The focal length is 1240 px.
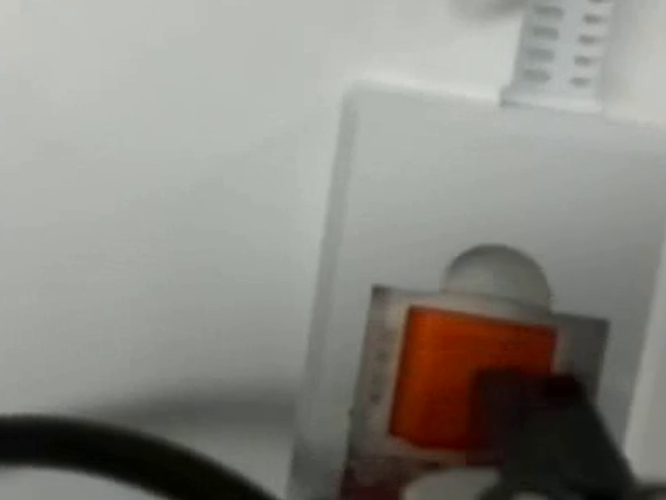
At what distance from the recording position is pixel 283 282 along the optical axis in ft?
0.699

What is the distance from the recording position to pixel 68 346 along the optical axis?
21.7 centimetres

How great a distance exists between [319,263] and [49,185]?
0.158 feet

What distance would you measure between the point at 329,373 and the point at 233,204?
3.8 centimetres

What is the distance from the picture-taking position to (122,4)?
0.681ft

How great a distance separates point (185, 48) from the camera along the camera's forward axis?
0.208 m

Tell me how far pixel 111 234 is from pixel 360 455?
0.060m

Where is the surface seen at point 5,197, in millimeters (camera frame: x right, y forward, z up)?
(-56, 214, 9)

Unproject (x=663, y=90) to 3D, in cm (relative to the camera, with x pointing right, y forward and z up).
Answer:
(5.4, 20.6, 2.6)

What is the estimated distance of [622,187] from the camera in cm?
18.0

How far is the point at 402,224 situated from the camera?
185mm

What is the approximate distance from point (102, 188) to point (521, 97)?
0.072 m

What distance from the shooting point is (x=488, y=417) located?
15.7 centimetres

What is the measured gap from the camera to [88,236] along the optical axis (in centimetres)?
21.4

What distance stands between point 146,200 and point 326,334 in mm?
44

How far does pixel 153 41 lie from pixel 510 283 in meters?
0.073

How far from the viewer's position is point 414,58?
206mm

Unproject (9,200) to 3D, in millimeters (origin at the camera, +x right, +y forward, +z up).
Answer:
(-56, 214, 8)
